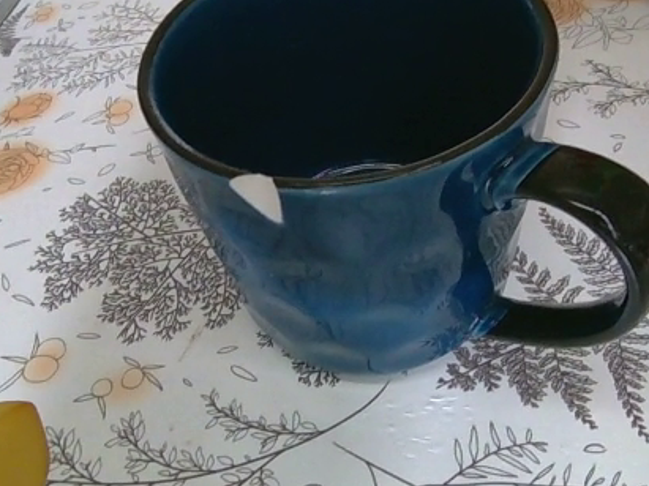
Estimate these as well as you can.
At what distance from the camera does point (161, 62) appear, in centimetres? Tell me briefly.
About 13.7 centimeters.

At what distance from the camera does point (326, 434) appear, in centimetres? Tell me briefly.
About 16.7 centimeters.

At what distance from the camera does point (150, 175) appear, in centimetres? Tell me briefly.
About 23.7 centimeters.

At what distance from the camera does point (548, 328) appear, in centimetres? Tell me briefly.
About 14.2 centimeters.

